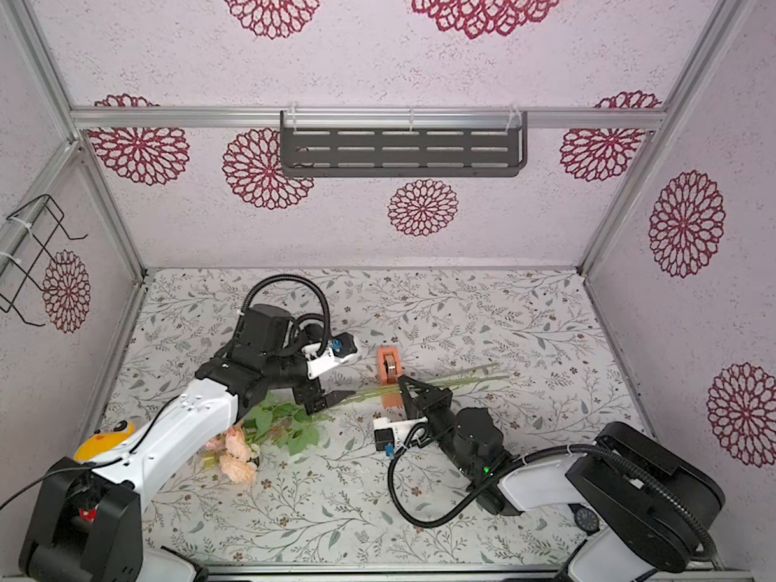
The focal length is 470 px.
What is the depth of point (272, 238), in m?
1.207
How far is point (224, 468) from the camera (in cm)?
85.8
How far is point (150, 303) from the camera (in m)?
1.177
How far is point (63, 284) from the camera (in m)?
0.959
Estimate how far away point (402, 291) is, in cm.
119.7
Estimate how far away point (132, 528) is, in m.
0.436
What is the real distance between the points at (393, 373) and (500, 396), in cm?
23.8
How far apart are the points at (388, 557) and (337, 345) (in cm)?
39.5
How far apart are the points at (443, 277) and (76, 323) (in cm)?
86.4
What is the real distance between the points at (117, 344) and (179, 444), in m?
0.747
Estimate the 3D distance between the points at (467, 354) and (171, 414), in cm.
72.2
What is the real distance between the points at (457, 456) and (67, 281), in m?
0.834
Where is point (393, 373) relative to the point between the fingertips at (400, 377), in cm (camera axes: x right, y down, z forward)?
-0.1, 0.5, 10.1
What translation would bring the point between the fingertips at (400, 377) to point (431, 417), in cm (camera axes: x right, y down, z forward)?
4.1, 5.5, -8.7
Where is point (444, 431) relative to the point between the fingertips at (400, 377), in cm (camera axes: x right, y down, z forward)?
5.9, 7.4, -10.5
